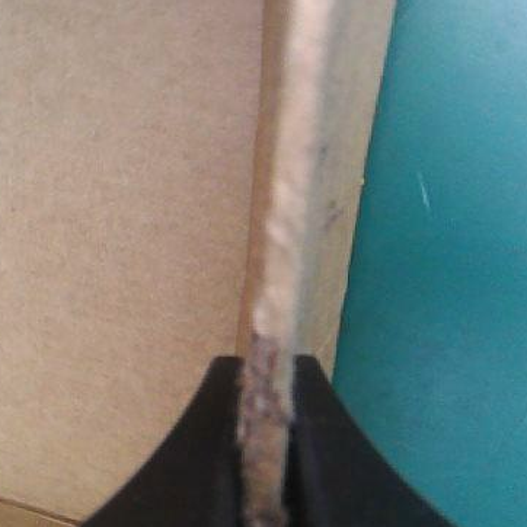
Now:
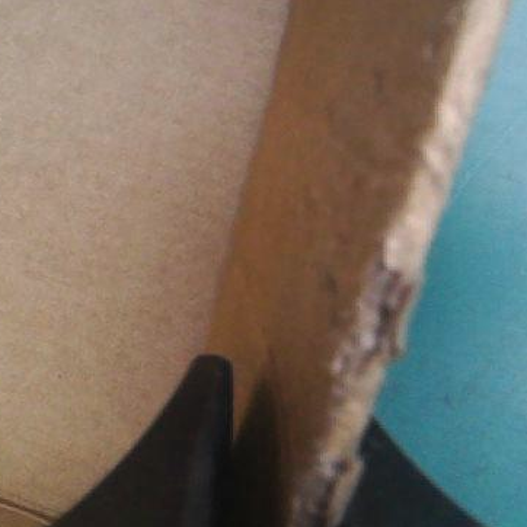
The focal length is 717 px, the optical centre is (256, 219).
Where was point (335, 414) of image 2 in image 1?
moved
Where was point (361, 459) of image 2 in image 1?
on the gripper
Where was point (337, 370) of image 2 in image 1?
moved
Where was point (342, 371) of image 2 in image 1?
moved
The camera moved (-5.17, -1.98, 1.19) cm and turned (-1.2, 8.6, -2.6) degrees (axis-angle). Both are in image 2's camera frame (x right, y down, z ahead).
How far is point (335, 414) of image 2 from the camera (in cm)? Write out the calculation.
In image 1: it moved, so can't triangulate
Depth by eye ≈ 7.8 cm
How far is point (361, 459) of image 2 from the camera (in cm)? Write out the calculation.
In image 1: it moves with the camera, so can't triangulate
Depth by eye ≈ 8.6 cm
